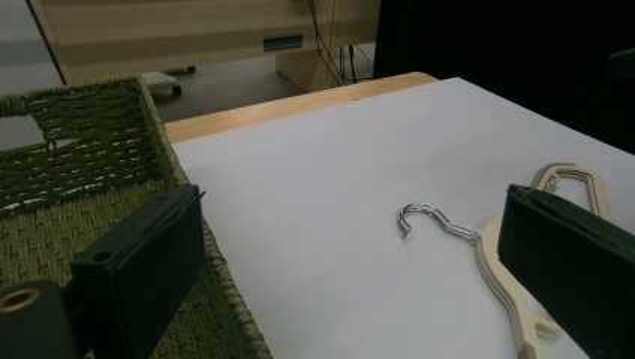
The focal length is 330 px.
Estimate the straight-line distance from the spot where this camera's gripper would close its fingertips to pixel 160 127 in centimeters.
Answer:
18.5

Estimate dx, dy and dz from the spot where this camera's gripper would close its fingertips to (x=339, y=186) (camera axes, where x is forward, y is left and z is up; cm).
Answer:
(27.6, -1.6, -0.1)

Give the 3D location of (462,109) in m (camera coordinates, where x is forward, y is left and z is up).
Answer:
(0.578, -0.257, 0.124)

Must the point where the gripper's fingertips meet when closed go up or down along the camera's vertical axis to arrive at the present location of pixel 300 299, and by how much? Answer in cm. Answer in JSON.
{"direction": "down", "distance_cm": 9.3}

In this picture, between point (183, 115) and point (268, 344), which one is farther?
point (183, 115)

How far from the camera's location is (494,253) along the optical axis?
1.035ft

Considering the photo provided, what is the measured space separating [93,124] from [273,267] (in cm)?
21.9

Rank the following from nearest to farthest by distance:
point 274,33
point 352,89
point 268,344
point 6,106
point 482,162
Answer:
point 268,344 → point 6,106 → point 482,162 → point 352,89 → point 274,33

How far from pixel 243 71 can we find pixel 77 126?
1.975m

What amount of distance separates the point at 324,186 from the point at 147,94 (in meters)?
0.206

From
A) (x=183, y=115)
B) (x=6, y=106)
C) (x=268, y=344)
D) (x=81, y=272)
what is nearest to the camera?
(x=81, y=272)

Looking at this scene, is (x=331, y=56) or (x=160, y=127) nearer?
(x=160, y=127)

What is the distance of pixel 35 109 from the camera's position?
278 mm

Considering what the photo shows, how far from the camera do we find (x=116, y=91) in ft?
0.999

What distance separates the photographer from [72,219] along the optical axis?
310 mm

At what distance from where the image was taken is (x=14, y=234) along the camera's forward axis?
11.52 inches

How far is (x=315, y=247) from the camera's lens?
12.39 inches

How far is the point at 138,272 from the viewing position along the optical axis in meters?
0.063

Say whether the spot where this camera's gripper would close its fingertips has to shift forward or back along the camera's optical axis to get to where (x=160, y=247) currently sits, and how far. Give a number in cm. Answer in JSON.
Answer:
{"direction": "back", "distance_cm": 4.4}

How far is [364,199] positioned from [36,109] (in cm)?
32.3

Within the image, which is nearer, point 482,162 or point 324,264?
point 324,264

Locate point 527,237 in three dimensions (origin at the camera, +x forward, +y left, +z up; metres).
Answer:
(0.081, -0.053, -0.015)

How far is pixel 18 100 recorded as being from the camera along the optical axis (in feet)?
0.881

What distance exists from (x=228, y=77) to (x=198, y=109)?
45.8 centimetres

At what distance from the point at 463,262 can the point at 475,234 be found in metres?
0.042

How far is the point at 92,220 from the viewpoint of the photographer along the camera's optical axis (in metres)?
0.312

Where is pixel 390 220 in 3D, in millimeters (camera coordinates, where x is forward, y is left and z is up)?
(350, -78, -44)
